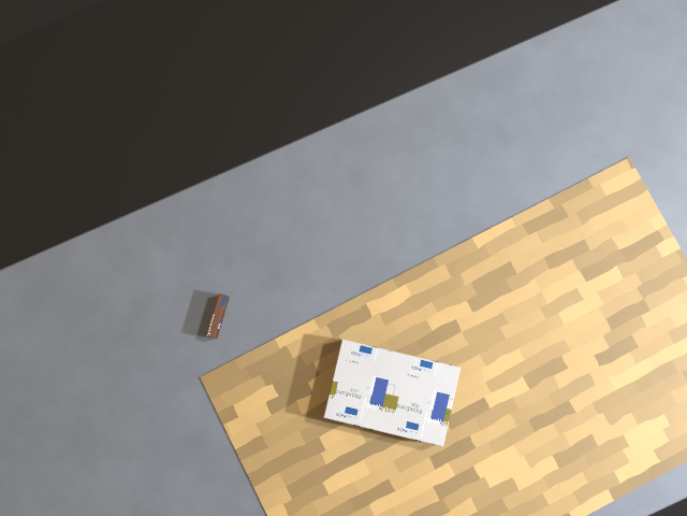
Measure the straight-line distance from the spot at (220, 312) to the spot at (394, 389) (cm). 21.4 cm
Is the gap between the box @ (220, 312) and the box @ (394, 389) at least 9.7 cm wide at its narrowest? yes
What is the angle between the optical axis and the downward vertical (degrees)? 7°
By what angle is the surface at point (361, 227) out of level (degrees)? 0°
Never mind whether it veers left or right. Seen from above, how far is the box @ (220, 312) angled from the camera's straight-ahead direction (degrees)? 16°
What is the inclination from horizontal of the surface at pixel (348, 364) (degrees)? 0°
